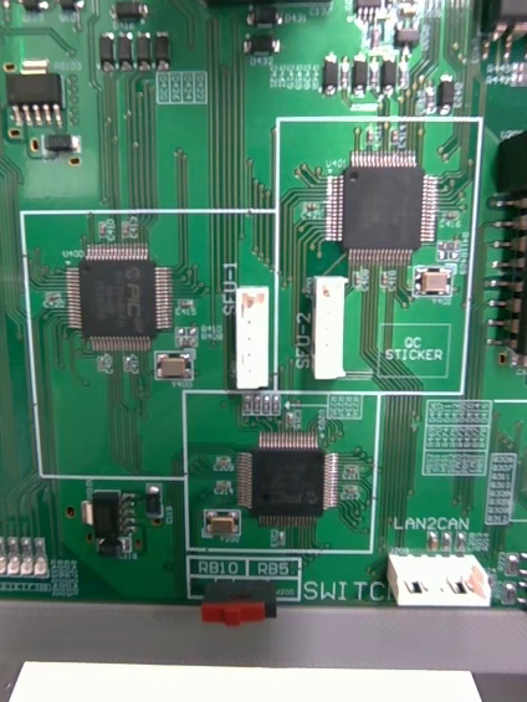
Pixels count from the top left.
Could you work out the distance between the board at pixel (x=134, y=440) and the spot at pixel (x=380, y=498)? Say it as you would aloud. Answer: thirty-five millimetres
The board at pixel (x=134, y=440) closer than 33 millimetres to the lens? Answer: no
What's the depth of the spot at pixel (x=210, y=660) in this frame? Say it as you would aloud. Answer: seventy-four millimetres
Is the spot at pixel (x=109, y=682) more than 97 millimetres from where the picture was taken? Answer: yes
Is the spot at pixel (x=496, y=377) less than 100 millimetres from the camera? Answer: yes
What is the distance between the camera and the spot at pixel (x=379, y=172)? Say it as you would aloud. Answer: sixty millimetres
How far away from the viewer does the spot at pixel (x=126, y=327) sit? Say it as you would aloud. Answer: sixty-four millimetres
